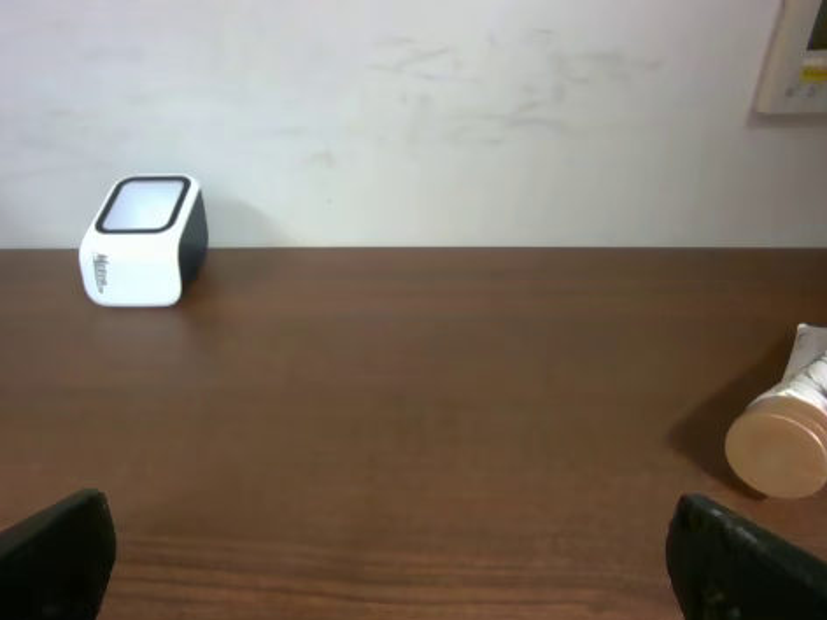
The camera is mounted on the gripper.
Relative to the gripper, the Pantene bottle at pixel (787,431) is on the right.
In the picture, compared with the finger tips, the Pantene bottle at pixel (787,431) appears higher.
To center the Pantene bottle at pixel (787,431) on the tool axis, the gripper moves 20.4 cm to the right and 10.4 cm down.
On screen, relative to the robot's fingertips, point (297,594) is lower.
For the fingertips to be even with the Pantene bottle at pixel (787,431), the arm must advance 16.7 cm.
